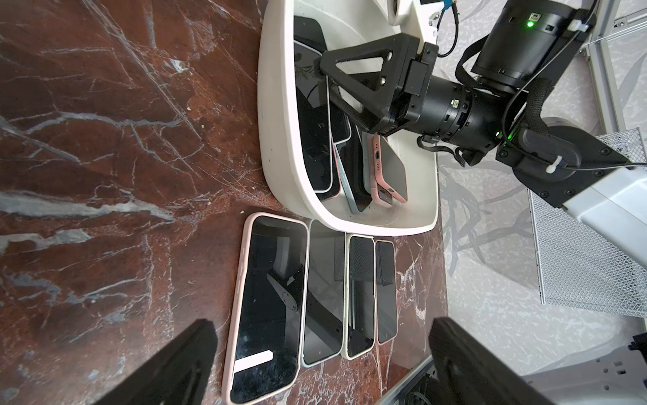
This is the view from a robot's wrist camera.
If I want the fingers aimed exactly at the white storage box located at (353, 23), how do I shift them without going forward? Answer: 0.045m right / 0.153m up
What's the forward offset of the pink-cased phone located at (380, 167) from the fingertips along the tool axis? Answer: approx. 0.245m
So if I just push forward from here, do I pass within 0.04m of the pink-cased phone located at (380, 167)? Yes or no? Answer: no
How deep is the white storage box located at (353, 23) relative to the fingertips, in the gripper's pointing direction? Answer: approx. 0.324m
